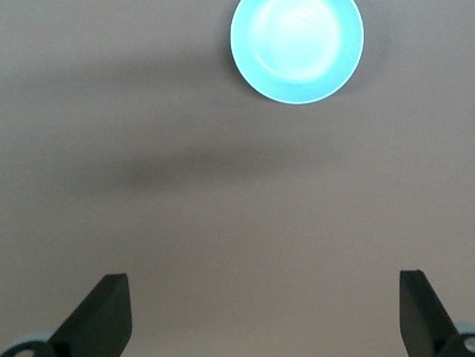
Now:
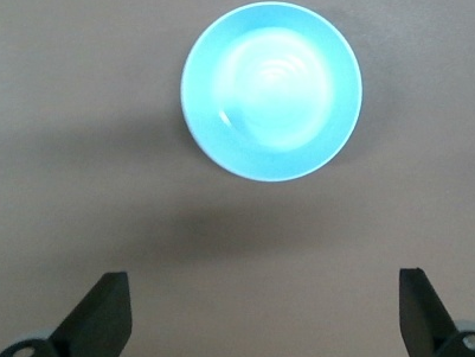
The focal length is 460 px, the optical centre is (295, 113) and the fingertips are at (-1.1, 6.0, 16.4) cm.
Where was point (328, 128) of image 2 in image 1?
[335, 67]
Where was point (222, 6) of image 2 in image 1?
out of view
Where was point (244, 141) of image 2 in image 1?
[271, 74]
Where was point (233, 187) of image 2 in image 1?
[255, 109]
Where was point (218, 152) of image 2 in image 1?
[253, 80]
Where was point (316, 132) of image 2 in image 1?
[326, 69]
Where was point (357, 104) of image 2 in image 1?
[359, 49]
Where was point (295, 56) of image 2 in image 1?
[313, 9]
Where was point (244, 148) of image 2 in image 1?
[271, 79]
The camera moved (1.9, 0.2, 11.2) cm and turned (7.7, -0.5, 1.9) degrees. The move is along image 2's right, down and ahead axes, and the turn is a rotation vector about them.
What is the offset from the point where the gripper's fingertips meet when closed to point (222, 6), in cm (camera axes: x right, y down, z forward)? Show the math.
Same point in image 1: out of view, so can't triangulate
Estimated depth ~ 34.4 cm
Right of the camera = (x - centre x) * depth / focal length = (222 - 295) * 34.4 / 460 = -5.5 cm
Down from the camera = (y - centre y) * depth / focal length = (6 - 113) * 34.4 / 460 = -8.0 cm
From the fingertips = (right, down, depth) - fingertips = (-5.5, -8.0, 34.4) - (-1.1, 6.0, 16.4) = (-4.4, -14.0, 18.0) cm
Would the fingertips close on that exact spot? no
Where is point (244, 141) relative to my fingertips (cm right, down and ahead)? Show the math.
Same point in image 1: (271, 74)
Lens distortion: small
With the camera's turn undone = (271, 74) rotated by (-7.7, 0.5, -1.9) degrees = (275, 137)
Disparity in x = 275 - 244 = 31 px
Pixels from centre = 275 - 295 = -20 px
Depth = (focal length * move right - pixels from centre * move ahead) / disparity = (460 * 1.9 - (-20) * 11.2) / 31 = (874 - (-224)) / 31 = 1098 / 31 = 35.4 cm
Right of the camera = (x - centre x) * depth / focal length = (244 - 295) * 35.4 / 460 = -3.9 cm
Down from the camera = (y - centre y) * depth / focal length = (141 - 113) * 35.4 / 460 = 2.2 cm
From the fingertips = (right, down, depth) - fingertips = (-3.9, 2.2, 35.4) - (-1.1, 6.0, 16.4) = (-2.8, -3.8, 19.0) cm
Would the fingertips close on that exact spot? no
